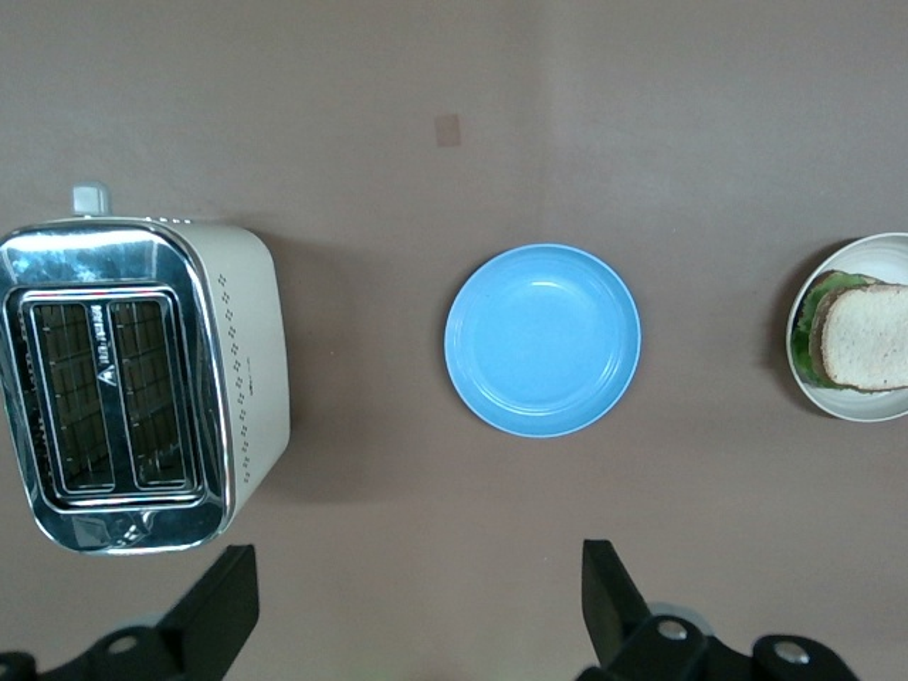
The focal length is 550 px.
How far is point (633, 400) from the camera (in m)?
0.590
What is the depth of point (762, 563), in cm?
63.5
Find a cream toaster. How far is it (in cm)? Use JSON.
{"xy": [135, 383], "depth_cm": 39.6}
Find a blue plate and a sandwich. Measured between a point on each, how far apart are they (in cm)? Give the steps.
Blue plate: pixel (542, 341), depth ≈ 56.7 cm
Sandwich: pixel (861, 339), depth ≈ 52.6 cm
Difference across the image ≈ 30.3 cm
Depth difference = 56.7 - 52.6 = 4.1 cm
Total distance = √(difference across the image² + depth difference²) = √(30.3² + 4.1²) = 30.6 cm
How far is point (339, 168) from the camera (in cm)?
53.3
